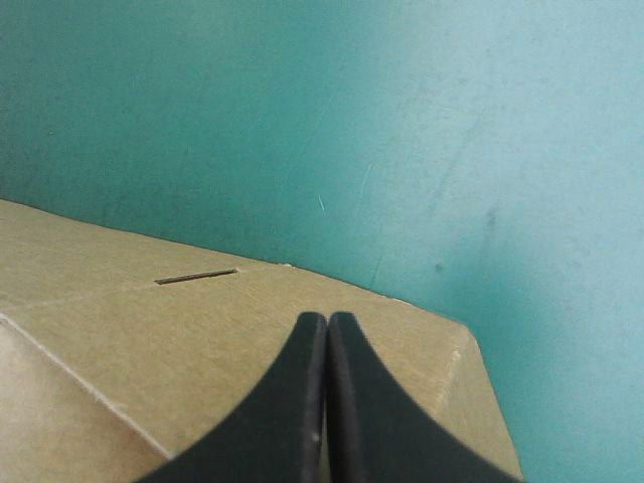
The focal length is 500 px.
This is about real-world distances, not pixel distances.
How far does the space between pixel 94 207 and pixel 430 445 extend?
1.064 ft

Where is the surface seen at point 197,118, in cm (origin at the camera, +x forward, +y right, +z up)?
(32.1, -7.9, 6.4)

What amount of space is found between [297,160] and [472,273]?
119mm

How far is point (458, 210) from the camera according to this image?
268mm

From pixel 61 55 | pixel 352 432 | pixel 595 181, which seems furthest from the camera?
pixel 61 55

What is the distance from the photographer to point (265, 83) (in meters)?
0.308

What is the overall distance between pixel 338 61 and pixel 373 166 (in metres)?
0.067

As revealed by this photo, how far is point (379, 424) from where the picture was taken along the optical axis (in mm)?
74

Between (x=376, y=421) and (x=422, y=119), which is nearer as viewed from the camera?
(x=376, y=421)

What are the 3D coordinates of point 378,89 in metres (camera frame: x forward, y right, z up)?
(0.285, 0.033, 0.074)

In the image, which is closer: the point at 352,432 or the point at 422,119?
the point at 352,432

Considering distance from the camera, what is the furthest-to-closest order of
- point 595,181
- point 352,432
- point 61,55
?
point 61,55 → point 595,181 → point 352,432

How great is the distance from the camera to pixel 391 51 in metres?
0.284

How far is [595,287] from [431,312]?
0.080 meters

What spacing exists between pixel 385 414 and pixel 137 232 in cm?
28.7

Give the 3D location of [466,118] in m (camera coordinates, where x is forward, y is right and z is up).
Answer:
(0.269, 0.079, 0.054)

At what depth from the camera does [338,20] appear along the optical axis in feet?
0.970

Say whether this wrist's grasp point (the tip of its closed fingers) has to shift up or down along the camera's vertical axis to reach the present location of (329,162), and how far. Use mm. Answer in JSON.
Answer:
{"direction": "up", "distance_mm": 65}

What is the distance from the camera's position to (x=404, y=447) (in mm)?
68

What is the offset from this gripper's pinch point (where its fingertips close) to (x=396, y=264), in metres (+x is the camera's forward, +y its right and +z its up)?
(0.154, 0.041, 0.007)

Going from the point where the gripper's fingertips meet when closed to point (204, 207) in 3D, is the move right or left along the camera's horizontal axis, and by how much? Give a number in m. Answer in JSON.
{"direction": "left", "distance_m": 0.075}

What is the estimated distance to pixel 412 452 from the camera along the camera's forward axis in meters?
0.066

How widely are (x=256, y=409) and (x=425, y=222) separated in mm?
208

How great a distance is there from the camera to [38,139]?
36.0 centimetres

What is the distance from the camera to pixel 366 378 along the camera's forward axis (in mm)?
88

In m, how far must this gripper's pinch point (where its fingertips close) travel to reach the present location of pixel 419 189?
0.168
